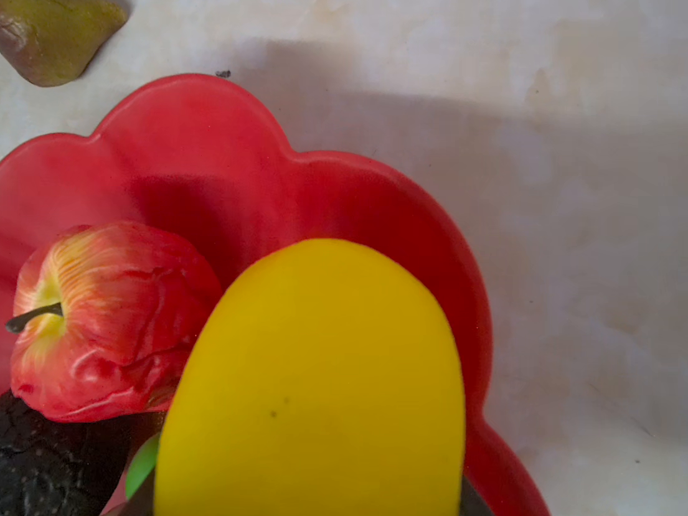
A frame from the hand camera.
For this image, determine the depth of the surface at (510,129). [inches] Answer: Around 6.6 inches.
Estimate depth: the surface at (490,455). [inches] Answer: It's 4.5 inches away.
does the surface at (518,464) sit closer to the lens than the surface at (231,358) does
Yes or no? Answer: no
